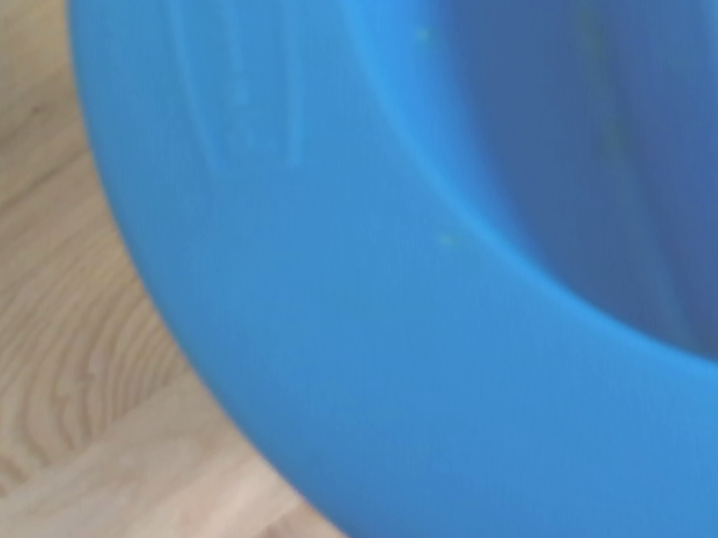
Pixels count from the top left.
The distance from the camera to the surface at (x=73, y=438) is 33 centimeters.
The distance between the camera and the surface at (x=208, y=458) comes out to 33 centimeters.
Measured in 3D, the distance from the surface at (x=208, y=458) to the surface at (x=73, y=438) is 4 centimeters.
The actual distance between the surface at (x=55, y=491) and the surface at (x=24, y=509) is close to 1 centimeter.
